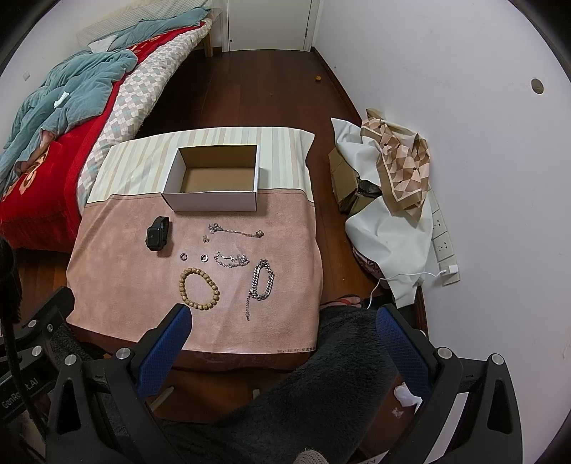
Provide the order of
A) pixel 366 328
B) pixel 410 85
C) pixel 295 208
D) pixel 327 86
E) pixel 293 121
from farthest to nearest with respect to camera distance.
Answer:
1. pixel 327 86
2. pixel 293 121
3. pixel 410 85
4. pixel 295 208
5. pixel 366 328

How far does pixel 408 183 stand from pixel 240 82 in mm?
1434

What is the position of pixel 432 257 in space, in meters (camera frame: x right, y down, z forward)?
(0.573, 0.056, 0.708)

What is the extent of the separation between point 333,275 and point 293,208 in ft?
1.63

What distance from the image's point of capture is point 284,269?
1.317 ft

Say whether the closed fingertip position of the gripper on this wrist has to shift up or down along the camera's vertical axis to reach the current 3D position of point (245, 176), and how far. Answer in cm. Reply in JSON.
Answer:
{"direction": "up", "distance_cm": 18.3}

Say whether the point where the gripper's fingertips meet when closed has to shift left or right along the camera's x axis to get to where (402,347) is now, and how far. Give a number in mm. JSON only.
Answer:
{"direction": "right", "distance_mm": 50}

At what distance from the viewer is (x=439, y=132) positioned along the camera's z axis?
57.7 centimetres

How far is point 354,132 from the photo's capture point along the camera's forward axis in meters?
0.89

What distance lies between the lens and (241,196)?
383 millimetres

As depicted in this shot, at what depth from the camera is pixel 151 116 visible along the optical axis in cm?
114.1

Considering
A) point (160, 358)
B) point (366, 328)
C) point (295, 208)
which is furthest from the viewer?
point (295, 208)

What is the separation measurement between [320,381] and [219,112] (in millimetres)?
1445

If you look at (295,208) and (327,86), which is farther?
(327,86)

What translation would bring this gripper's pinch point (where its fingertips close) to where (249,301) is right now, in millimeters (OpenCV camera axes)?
(-61, 67, 245)

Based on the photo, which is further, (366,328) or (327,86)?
(327,86)

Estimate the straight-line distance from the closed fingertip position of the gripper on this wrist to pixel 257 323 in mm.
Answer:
258

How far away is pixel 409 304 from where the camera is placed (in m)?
0.76

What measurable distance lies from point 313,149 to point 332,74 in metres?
0.97

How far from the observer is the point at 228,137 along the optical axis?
50.9cm

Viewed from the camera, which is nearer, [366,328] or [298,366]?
[366,328]

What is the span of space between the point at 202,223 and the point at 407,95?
0.96m

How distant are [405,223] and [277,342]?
65.3 cm

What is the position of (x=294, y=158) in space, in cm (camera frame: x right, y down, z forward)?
(2.5, -20.0, 49.9)

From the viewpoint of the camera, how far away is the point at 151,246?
1.161ft

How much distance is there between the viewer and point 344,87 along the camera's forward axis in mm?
1277

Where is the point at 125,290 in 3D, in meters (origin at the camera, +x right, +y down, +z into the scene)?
(-0.318, 0.097, 0.352)
